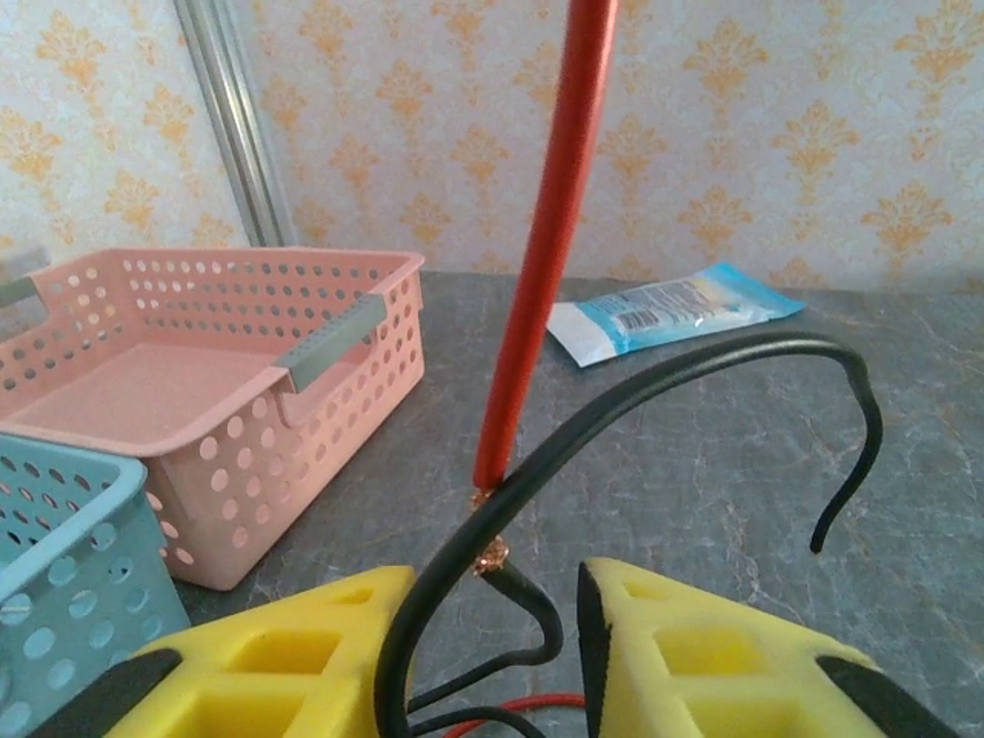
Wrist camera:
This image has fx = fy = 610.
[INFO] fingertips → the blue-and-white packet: 35.8 cm
